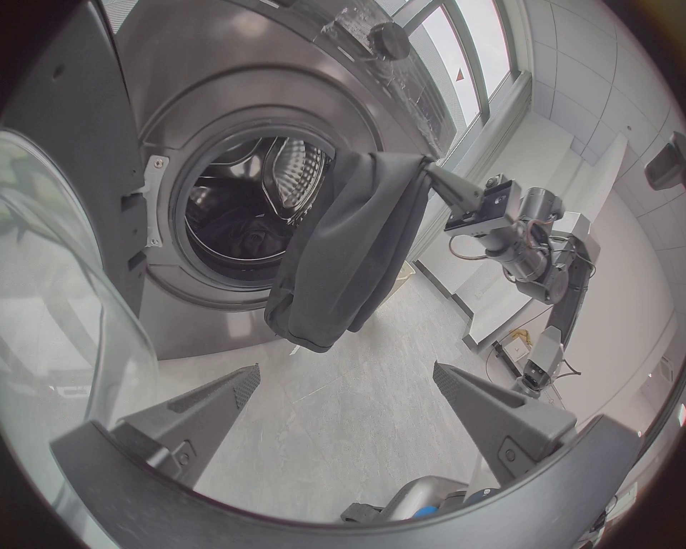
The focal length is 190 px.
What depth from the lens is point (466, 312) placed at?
227.7 cm

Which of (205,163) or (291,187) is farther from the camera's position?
(291,187)

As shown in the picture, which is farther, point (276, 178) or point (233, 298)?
point (276, 178)

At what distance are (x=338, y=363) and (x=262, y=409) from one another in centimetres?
33.1

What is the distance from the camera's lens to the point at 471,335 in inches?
60.08

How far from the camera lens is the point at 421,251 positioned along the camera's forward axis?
231.3 centimetres

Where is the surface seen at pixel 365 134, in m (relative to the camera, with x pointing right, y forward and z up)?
(0.036, 0.251, 0.222)

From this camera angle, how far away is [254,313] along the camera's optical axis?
16.99 inches

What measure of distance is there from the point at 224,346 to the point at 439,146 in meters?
0.744

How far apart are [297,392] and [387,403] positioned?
373mm

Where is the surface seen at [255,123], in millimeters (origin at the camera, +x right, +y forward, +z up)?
(-103, 169, 179)

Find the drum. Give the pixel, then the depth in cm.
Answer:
(235,229), 38.7 cm

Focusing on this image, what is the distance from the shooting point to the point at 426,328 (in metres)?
1.286

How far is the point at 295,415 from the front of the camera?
1.496 ft

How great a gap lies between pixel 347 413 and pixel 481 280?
2421 millimetres

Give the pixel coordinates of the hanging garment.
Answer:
[343, 243]

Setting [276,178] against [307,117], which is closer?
[307,117]

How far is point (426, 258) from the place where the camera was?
237.9cm

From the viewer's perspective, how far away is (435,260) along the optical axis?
2.308 m
